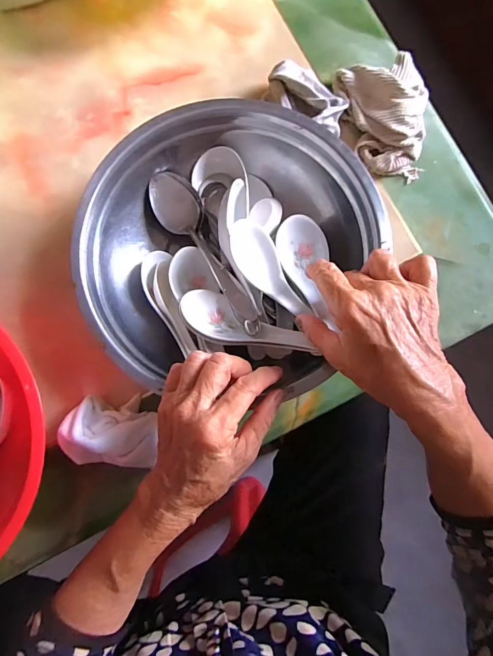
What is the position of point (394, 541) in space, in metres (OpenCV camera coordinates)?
(0.321, 0.463, 0.821)

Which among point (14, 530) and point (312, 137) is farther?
point (312, 137)

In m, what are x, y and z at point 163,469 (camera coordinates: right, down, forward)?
(-0.060, 0.102, 0.274)

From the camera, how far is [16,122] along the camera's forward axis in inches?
15.96

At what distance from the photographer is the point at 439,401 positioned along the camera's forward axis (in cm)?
23.7

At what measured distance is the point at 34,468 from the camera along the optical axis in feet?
0.956

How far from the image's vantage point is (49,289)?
391 mm

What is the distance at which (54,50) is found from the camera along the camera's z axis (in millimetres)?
413

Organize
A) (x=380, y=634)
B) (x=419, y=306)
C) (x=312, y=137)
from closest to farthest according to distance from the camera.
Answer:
(x=419, y=306) < (x=312, y=137) < (x=380, y=634)

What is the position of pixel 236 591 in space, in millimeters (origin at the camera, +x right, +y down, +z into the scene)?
(-11, 289, 416)

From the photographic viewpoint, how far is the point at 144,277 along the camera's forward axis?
1.166ft

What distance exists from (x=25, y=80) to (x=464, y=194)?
48.3cm

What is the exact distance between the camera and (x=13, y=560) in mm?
354

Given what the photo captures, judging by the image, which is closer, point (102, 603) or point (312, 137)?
point (102, 603)

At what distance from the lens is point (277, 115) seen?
334 mm

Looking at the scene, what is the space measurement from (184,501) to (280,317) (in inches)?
6.86

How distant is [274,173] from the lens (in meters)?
0.374

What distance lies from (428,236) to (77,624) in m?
0.447

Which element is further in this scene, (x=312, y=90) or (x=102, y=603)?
(x=312, y=90)

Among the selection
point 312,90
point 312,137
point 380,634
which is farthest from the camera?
point 380,634

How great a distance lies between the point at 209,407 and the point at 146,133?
0.795 feet

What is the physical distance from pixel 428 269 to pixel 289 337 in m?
0.118

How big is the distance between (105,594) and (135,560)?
0.113 ft
